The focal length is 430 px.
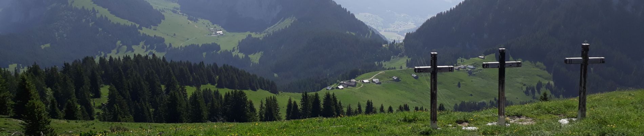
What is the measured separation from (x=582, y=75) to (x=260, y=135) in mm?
21929

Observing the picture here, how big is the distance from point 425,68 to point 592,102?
18.3m

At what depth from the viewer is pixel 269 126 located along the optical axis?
102 feet

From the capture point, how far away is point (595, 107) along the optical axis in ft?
106

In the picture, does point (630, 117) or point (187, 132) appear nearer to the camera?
point (630, 117)

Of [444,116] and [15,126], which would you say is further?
[15,126]

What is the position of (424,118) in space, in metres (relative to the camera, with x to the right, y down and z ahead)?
(7.37, 3.64, 30.97)

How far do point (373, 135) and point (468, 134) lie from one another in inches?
213

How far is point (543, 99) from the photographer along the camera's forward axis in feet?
157

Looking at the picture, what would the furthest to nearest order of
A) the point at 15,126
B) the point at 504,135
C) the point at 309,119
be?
the point at 15,126, the point at 309,119, the point at 504,135

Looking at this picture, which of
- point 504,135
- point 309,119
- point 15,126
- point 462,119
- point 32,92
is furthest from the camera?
point 32,92

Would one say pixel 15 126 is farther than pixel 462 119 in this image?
Yes

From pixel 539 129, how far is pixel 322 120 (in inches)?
617

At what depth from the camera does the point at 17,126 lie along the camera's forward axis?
5544 centimetres

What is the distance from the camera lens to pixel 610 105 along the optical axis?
3275cm

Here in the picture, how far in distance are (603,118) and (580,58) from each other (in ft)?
16.0

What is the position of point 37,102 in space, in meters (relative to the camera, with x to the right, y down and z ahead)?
(-32.45, 3.89, 49.19)

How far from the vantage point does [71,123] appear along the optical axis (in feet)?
221

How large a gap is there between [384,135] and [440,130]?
3.45m

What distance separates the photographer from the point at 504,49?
1074 inches

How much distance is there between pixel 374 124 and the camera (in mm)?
29859

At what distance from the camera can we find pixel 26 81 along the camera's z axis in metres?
68.6

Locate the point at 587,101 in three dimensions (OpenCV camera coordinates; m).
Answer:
(22.78, 2.86, 36.91)
